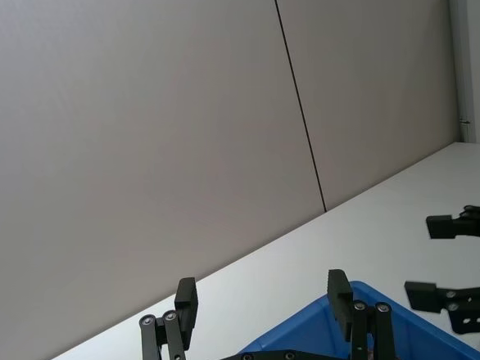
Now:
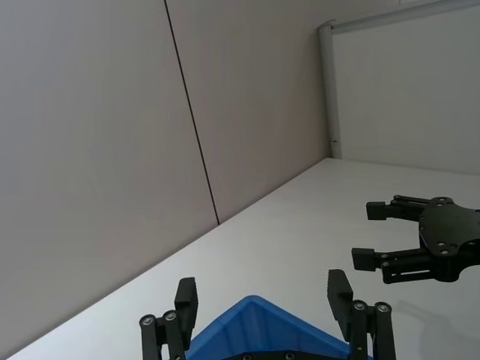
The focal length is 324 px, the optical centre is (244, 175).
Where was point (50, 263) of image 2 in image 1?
[170, 235]
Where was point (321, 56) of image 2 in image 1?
[450, 22]
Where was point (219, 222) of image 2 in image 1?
[325, 210]
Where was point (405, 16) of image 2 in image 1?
out of view
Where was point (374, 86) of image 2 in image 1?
out of view
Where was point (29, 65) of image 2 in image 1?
[154, 61]
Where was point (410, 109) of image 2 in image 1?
out of view
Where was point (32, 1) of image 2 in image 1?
[156, 5]
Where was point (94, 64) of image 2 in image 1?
[206, 55]
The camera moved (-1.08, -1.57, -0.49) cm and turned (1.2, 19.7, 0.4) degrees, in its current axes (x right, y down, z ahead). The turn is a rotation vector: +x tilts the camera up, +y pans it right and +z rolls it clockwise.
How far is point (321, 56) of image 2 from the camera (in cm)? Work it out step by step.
Same point in image 1: (450, 22)
Lens distortion: small
With the camera's turn undone = (450, 22) rotated by (-1.2, -19.7, -0.4) degrees = (315, 49)
Disparity in y = 49 - 56 = -7 px, too small to triangulate
Estimated depth: about 84.0 cm
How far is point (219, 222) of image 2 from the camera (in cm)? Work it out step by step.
Same point in image 1: (325, 210)
Lens distortion: small
With the camera's turn undone = (325, 210) rotated by (-1.2, -19.7, -0.4) degrees = (212, 216)
Disparity in x = 212 - 219 = -7 px, too small to triangulate
Estimated depth: about 67.9 cm
